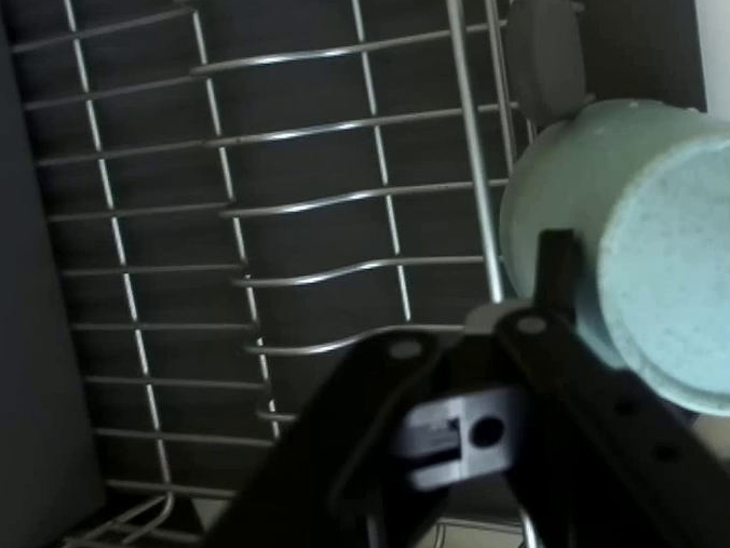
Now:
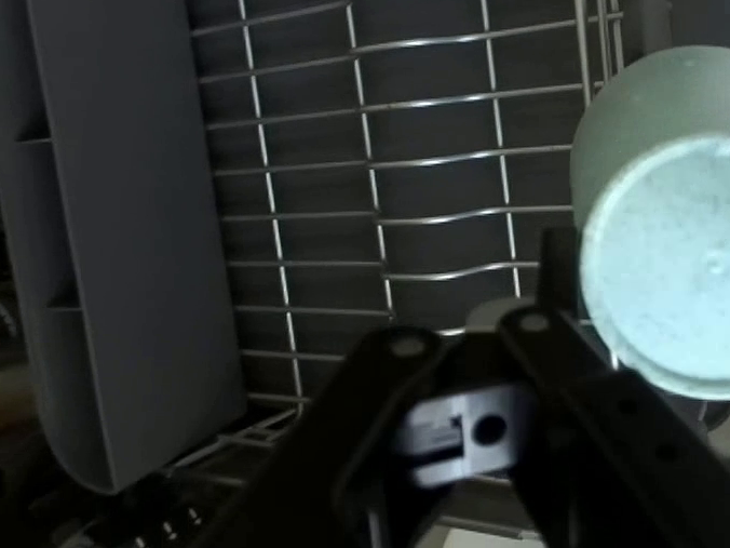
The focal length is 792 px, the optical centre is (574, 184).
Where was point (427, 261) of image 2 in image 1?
[307, 321]
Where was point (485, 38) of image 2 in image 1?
[359, 51]
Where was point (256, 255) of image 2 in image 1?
[106, 316]
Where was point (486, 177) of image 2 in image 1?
[371, 222]
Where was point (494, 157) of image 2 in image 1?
[378, 197]
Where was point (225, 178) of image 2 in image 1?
[63, 224]
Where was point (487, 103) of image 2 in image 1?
[367, 131]
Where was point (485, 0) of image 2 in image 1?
[358, 4]
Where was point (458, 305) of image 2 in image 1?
hidden
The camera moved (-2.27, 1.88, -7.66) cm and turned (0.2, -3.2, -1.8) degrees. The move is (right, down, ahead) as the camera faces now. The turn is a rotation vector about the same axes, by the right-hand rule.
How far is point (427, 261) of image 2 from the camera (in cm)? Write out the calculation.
Match in image 1: (307, 321)
Lens distortion: small
Corrected for the turn = (307, 321) rotated by (-0.2, 3.2, 1.8) degrees = (351, 314)
Shift in x = 351 - 427 = -76 px
Pixels from centre = 351 - 574 = -223 px
Depth = (focal length · move right - pixels from centre · move ahead) / shift = (792 · (-2.27) - (-223) · (-7.66)) / (-76) = (-1797.84 - 1708.18) / (-76) = -3506.02 / (-76) = 46.1 cm
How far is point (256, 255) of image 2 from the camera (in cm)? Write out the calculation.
Match in image 1: (106, 316)
Lens distortion: small
Corrected for the turn = (106, 316) rotated by (-0.2, 3.2, 1.8) degrees = (160, 301)
Shift in x = 160 - 256 = -96 px
Pixels from centre = 160 - 574 = -414 px
Depth = (focal length · move right - pixels from centre · move ahead) / shift = (792 · (-2.27) - (-414) · (-7.66)) / (-96) = (-1797.84 - 3171.24) / (-96) = -4969.08 / (-96) = 51.8 cm
